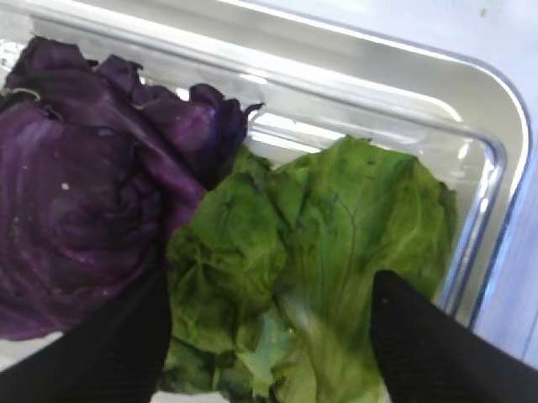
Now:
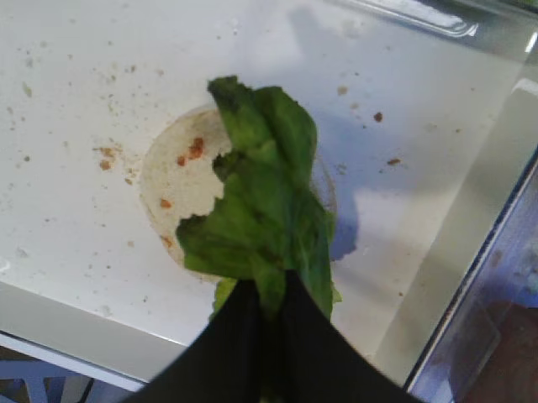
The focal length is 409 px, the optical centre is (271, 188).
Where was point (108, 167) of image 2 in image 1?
out of view
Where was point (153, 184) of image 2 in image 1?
out of view
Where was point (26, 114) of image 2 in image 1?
out of view
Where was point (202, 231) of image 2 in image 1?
moved
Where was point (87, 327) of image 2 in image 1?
out of view
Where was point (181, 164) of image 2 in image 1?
out of view
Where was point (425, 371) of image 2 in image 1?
out of view
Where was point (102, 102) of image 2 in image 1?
out of view
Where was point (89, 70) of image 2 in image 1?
out of view
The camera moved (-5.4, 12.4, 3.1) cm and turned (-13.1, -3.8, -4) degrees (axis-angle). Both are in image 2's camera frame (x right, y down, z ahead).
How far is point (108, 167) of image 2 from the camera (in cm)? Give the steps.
In image 1: out of view, so can't triangulate
Depth ≈ 20.2 cm
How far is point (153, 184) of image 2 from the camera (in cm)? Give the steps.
In image 1: out of view, so can't triangulate
Depth ≈ 19.3 cm
